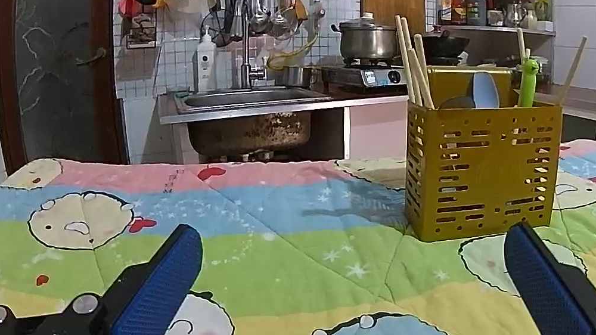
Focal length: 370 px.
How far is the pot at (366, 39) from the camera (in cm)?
159.2
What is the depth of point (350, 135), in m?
1.304
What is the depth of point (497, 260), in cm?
28.8
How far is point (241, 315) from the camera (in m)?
0.227
